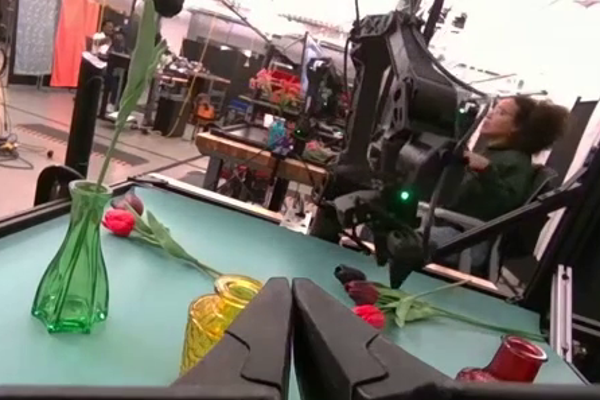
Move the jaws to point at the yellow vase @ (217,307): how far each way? Left by 1.5 in, then down by 4.6 in
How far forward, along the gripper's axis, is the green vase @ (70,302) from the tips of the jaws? 9.2 in
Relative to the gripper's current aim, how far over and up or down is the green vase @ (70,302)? Left by 6.7 in, then down by 5.4 in
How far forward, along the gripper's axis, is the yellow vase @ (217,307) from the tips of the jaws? 7.6 in
